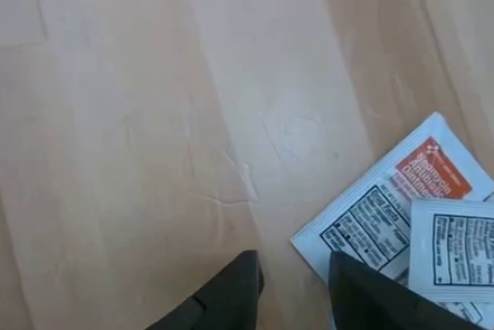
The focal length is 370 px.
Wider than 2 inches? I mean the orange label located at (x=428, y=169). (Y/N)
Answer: N
